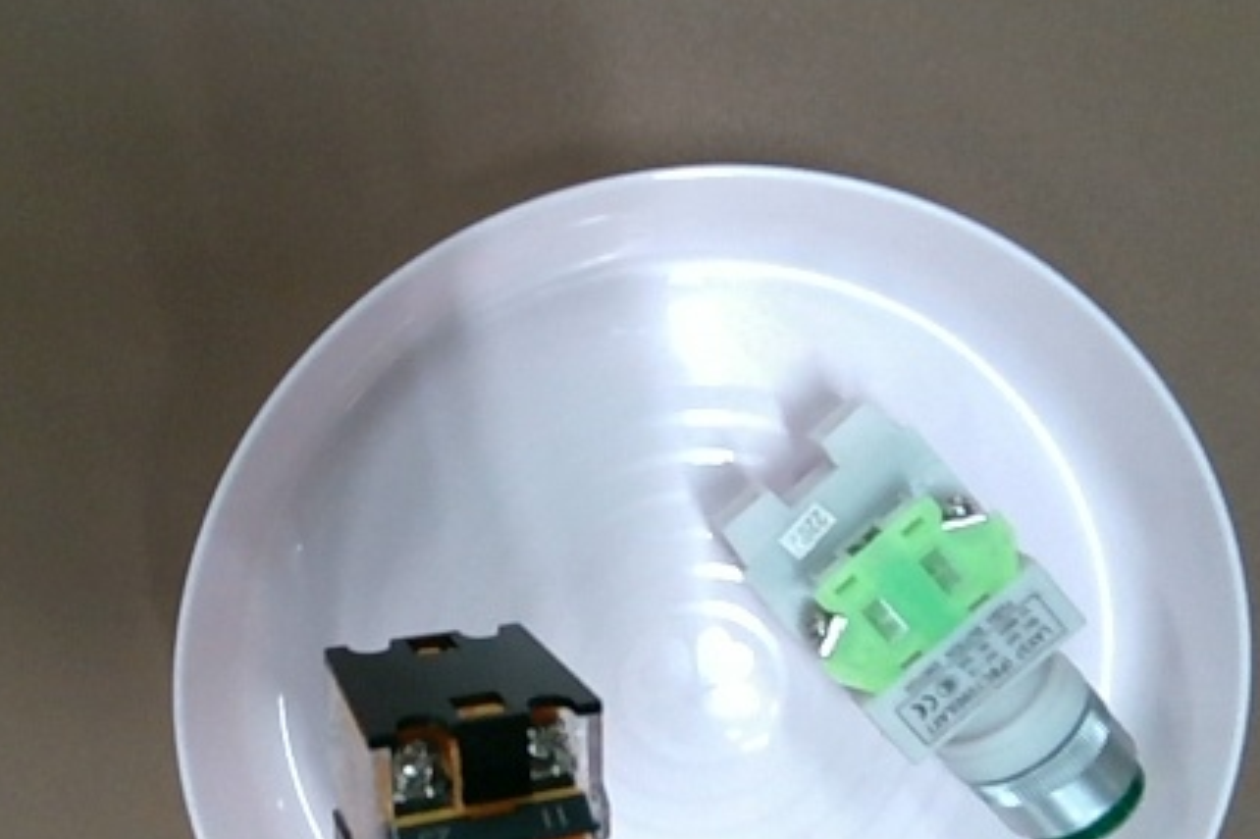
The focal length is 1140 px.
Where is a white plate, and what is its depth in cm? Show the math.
Pixel: (516, 434)
Edges: (215, 500), (1247, 696)
Size in the image = sqrt((1247 - 215)**2 + (696 - 500)**2) = 1050 px
True size ~ 17.7 cm
Depth = focal length * true size / size in the image = 1140 * 17.7 / 1050 = 19.2 cm
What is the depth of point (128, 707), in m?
0.21
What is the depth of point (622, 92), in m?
0.19
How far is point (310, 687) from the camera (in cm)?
20.4
